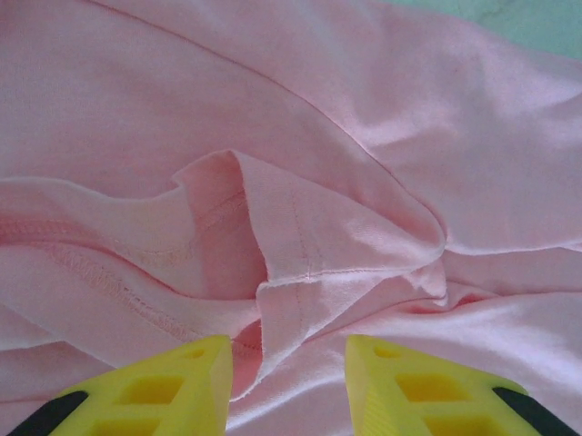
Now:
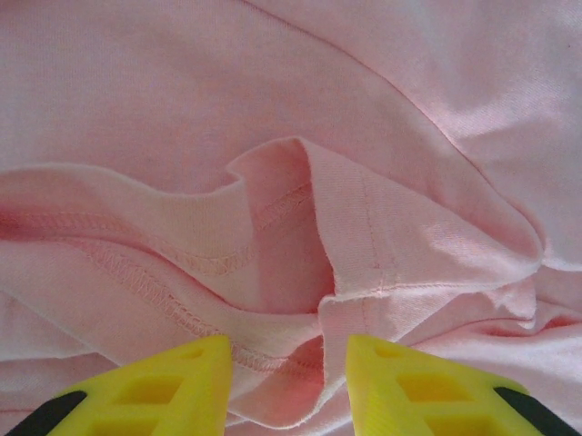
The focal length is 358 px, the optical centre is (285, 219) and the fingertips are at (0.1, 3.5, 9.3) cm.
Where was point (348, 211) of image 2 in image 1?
[278, 210]
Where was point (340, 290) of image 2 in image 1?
[272, 276]
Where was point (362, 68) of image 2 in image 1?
[284, 91]
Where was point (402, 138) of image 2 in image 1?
[323, 148]
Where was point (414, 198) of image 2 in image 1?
[335, 198]
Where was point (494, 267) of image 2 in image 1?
[405, 253]
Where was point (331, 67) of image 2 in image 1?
[258, 91]
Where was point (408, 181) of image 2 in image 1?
[330, 183]
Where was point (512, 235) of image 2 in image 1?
[419, 226]
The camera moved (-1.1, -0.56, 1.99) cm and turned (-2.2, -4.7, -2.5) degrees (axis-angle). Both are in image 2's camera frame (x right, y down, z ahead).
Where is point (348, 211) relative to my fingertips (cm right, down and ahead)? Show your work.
In image 1: (278, 210)
Lens distortion: small
Without the rotation = (278, 210) rotated by (2.2, 4.7, 2.5) degrees = (308, 197)
Shift in x = 308 - 348 = -40 px
Pixels from centre = 308 - 285 = 23 px
Depth = (focal length · move right - pixels from centre · move ahead) / shift = (358 · (-1.1) - 23 · 1.99) / (-40) = (-393.8 - 45.77) / (-40) = -439.57 / (-40) = 11.0 cm
Right of the camera = (x - centre x) · depth / focal length = (348 - 285) · 11.0 / 358 = 1.9 cm
Down from the camera = (y - centre y) · depth / focal length = (211 - 219) · 11.0 / 358 = -0.2 cm
Offset = (right, down, depth) - fingertips = (1.9, -0.2, 11.0) - (0.1, 3.5, 9.3) = (1.8, -3.7, 1.7) cm
Between the fingers? no
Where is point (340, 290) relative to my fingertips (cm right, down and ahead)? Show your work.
In image 1: (272, 276)
Lens distortion: small
Without the rotation = (272, 276) rotated by (2.2, 4.7, 2.5) degrees = (299, 262)
Shift in x = 299 - 340 = -41 px
Pixels from centre = 299 - 285 = 14 px
Depth = (focal length · move right - pixels from centre · move ahead) / shift = (358 · (-1.1) - 14 · 1.99) / (-41) = (-393.8 - 27.86) / (-41) = -421.66 / (-41) = 10.3 cm
Right of the camera = (x - centre x) · depth / focal length = (340 - 285) · 10.3 / 358 = 1.6 cm
Down from the camera = (y - centre y) · depth / focal length = (290 - 219) · 10.3 / 358 = 2.0 cm
Offset = (right, down, depth) - fingertips = (1.6, 2.0, 10.3) - (0.1, 3.5, 9.3) = (1.5, -1.5, 1.0) cm
Between the fingers? no
